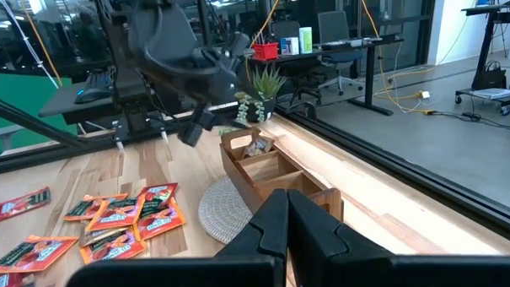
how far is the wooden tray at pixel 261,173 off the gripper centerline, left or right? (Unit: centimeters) left: 1.6 cm
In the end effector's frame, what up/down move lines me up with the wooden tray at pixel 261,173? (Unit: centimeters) down: 12.0 cm
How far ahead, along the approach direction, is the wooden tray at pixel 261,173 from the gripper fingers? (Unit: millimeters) 283 mm
